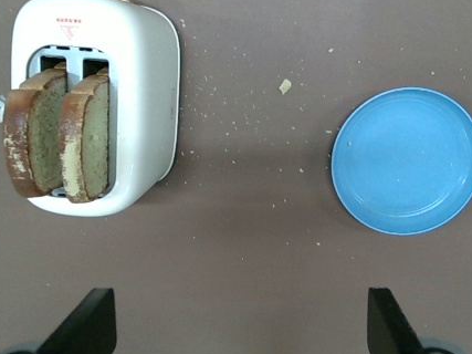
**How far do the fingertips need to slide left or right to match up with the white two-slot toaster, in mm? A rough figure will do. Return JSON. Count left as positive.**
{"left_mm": 156}

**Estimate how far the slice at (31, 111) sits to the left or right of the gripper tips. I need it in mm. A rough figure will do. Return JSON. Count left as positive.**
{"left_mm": 187}

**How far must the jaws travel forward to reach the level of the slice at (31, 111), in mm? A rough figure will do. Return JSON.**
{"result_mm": 192}

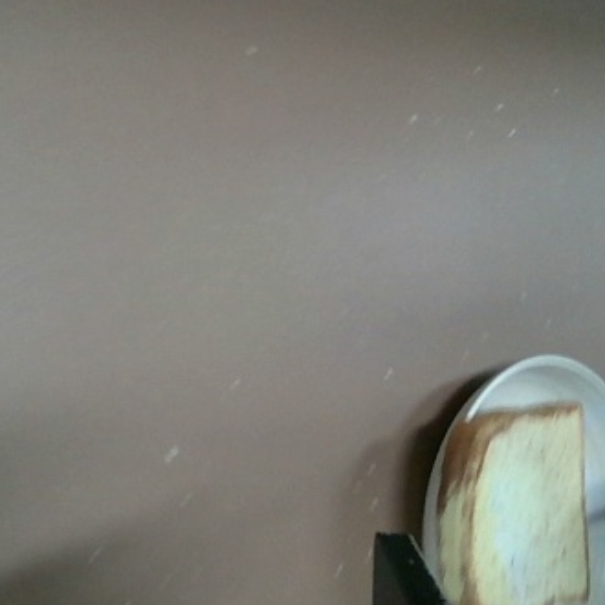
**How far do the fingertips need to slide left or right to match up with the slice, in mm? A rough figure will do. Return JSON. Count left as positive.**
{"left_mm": -166}

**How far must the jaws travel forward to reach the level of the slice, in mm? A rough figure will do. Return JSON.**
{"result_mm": 195}

